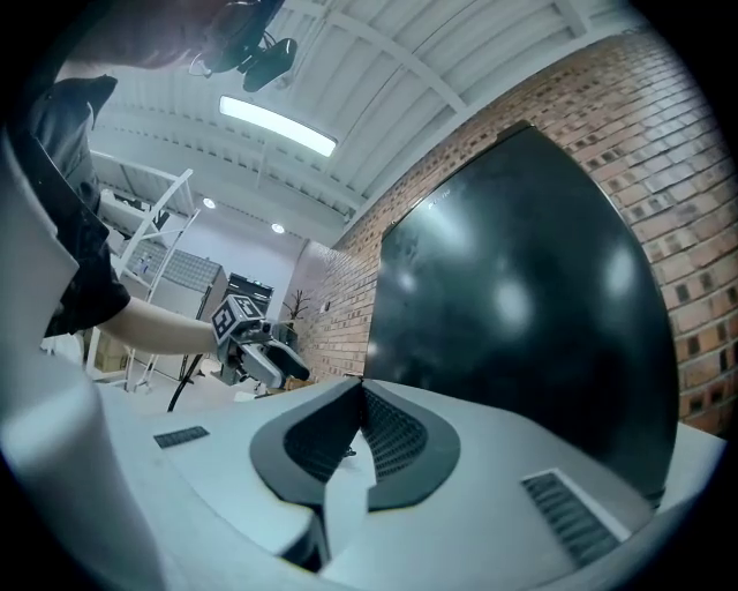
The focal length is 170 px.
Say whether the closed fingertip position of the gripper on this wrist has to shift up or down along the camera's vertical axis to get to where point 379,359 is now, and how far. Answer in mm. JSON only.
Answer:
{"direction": "down", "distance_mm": 59}

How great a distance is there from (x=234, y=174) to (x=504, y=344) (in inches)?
110.00

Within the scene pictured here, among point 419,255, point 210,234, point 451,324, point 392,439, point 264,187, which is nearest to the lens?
point 392,439

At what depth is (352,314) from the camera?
1268 mm

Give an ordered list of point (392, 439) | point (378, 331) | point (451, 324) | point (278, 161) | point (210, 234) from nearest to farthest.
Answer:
point (392, 439) < point (451, 324) < point (378, 331) < point (278, 161) < point (210, 234)

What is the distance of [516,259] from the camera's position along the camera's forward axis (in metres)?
0.145

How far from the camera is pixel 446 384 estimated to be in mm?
172

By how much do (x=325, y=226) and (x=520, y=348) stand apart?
2353 mm

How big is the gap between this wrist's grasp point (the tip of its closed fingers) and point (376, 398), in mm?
24

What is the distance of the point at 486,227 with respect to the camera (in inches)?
7.27

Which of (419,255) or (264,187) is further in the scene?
(264,187)

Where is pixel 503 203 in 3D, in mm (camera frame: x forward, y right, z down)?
(167, 165, -112)

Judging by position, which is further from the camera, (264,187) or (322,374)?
(264,187)

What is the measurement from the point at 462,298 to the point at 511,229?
0.097 meters

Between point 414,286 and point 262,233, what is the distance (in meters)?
5.380

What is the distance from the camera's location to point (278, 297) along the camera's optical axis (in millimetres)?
4507

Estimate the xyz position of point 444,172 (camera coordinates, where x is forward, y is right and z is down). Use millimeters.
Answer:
(892, 469, -756)

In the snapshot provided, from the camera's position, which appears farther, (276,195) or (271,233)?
(271,233)

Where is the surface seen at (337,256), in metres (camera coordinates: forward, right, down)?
(2.077, -0.375, -0.472)

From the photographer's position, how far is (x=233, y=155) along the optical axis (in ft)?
4.936

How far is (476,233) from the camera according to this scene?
195 millimetres

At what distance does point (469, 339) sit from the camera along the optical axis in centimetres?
16.8

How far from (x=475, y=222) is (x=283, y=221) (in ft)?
8.297

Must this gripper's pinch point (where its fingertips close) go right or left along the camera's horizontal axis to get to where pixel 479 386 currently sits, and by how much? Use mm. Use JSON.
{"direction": "right", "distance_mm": 114}

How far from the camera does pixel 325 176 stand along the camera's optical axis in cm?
180.4

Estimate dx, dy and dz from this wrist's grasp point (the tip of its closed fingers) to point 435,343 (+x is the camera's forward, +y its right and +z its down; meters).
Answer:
(0.101, 0.091, 0.007)

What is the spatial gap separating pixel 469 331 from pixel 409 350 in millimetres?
96
